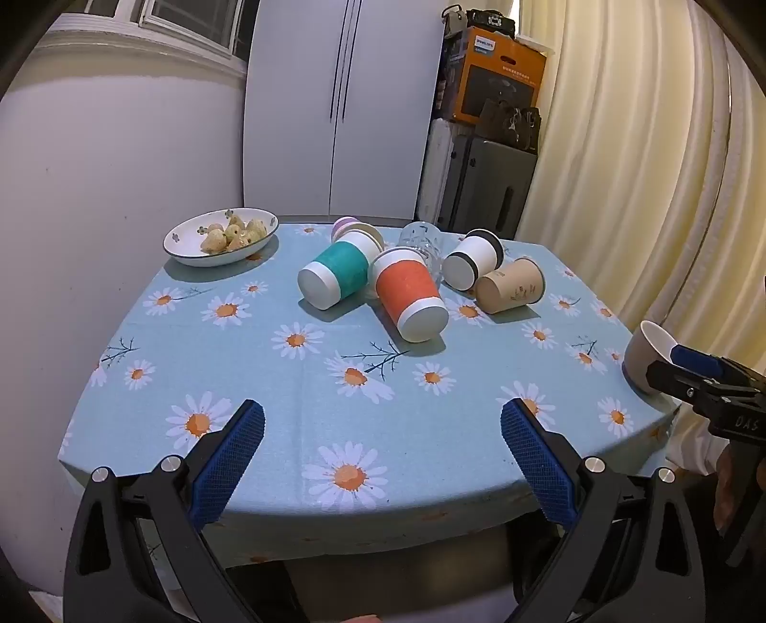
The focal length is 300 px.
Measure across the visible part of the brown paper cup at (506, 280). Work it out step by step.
Real size ≈ 6.1 cm
Opposite edges: (501, 264), (515, 308)
Size in pixels = √((515 − 501)² + (308 − 264)²) = 46 px
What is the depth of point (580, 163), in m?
0.89
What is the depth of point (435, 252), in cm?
37.9
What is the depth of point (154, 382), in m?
0.22
